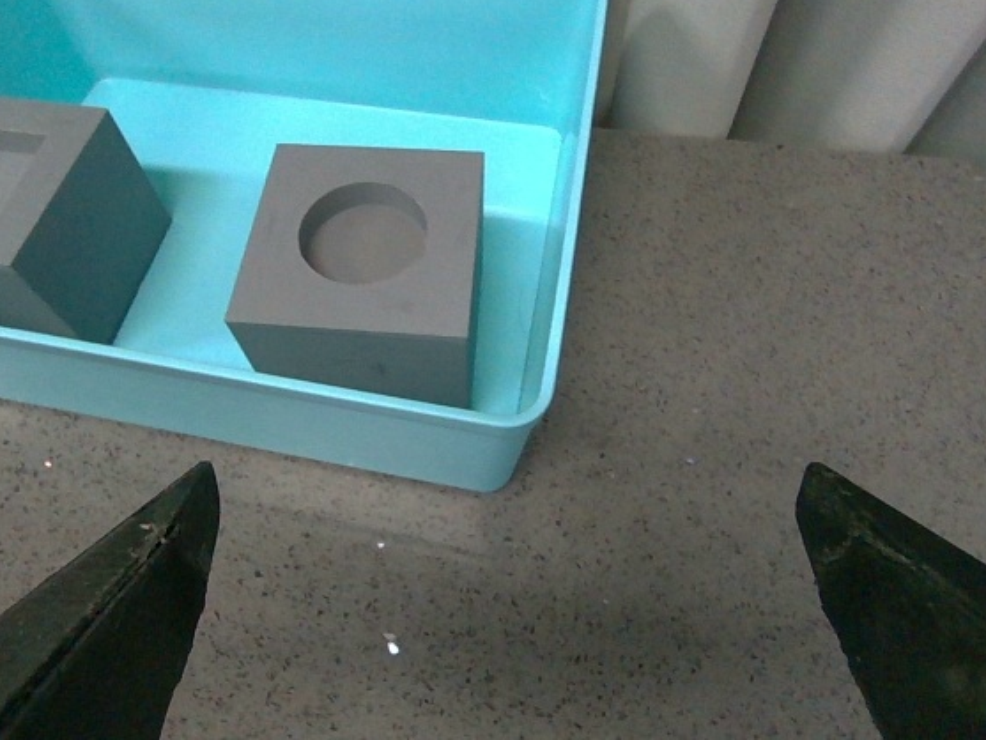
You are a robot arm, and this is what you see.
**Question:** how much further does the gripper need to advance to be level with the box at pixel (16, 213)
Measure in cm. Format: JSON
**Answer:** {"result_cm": 19.5}

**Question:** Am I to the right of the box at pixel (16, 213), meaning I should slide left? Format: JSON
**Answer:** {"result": true}

